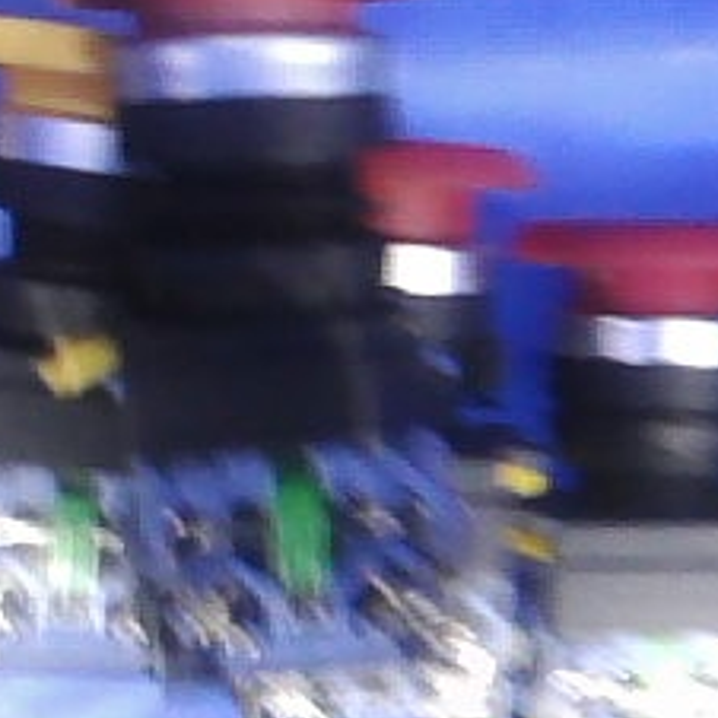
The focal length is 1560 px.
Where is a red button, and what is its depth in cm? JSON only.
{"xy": [427, 189], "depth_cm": 17.4}
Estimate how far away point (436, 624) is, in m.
0.177
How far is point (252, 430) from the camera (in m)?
0.163
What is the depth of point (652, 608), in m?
0.184
